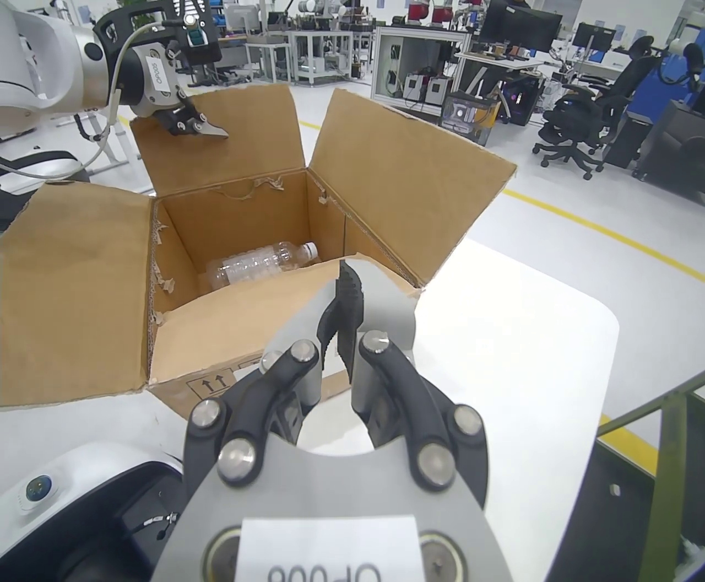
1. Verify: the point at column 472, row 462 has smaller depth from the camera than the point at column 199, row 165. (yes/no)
Yes
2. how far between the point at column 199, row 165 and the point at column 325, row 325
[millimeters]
It comes to 383 millimeters.
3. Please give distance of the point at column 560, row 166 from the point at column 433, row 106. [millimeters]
They're about 1500 millimeters apart.
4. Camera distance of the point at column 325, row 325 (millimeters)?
I'd estimate 98 millimeters.
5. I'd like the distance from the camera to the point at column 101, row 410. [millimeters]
Close to 862 millimeters.
